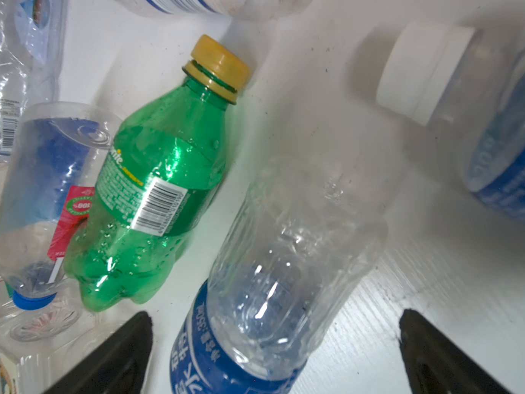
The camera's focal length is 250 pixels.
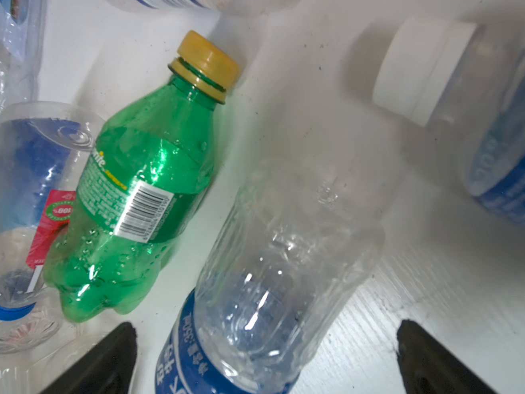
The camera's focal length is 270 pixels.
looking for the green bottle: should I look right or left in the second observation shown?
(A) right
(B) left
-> B
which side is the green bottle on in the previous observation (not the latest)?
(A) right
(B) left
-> B
